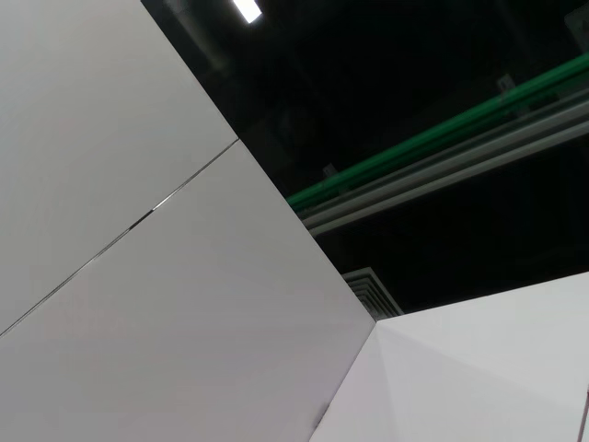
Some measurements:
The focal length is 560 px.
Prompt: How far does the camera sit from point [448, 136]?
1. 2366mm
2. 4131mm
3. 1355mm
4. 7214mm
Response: 1

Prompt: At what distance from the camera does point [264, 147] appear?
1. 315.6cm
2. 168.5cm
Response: 1

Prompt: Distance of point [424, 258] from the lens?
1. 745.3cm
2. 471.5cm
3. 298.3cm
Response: 3

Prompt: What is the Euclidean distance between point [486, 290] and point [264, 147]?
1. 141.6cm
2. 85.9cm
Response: 1

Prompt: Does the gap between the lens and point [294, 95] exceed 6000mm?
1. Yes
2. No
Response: 2

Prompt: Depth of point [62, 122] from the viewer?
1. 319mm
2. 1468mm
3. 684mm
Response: 3

